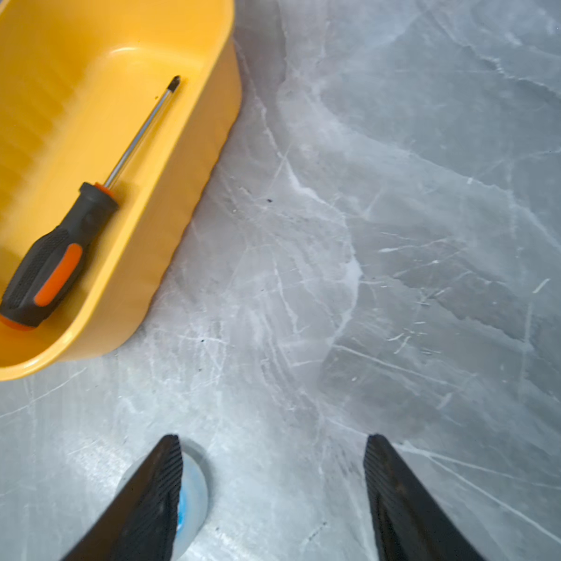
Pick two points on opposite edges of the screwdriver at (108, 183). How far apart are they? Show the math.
True size ≈ 19.9 cm
Edges: (10, 327), (180, 78)
Apparent size = √((180 - 10)² + (327 - 78)²) = 301 px
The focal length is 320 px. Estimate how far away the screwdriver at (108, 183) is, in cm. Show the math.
Distance from the camera = focal length × true size / apparent size = 320 × 19.9 / 301 = 21.2 cm
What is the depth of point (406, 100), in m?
0.221
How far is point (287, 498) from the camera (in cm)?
17.3
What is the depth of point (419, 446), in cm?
17.0
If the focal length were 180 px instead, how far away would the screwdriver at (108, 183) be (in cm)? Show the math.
Distance from the camera = focal length × true size / apparent size = 180 × 19.9 / 301 = 11.9 cm
